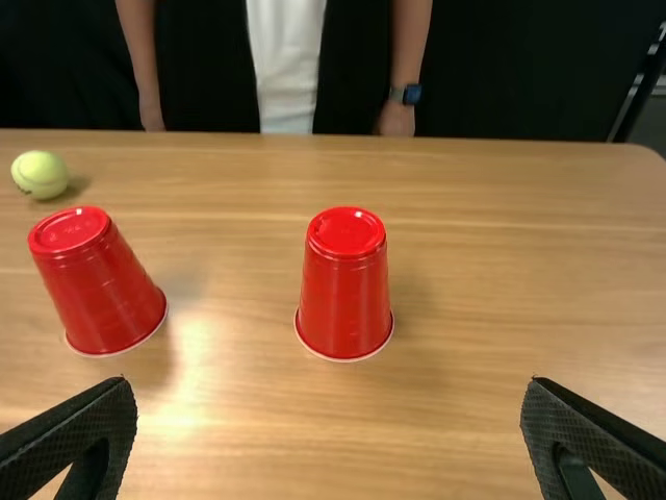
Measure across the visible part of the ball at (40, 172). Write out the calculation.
Actual span ≈ 6.4 cm
Endpoints: (40, 151), (40, 199)
Span in the image = 199 - 151 = 48 px
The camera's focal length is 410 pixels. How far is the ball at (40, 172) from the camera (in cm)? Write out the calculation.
Depth = focal length * actual span / span in the image = 410 * 6.4 / 48 = 54.7 cm
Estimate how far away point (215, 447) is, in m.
0.305
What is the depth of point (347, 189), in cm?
56.4
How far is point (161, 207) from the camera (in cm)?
53.9
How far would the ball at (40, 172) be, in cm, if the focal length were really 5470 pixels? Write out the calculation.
Depth = focal length * actual span / span in the image = 5470 * 6.4 / 48 = 729.3 cm
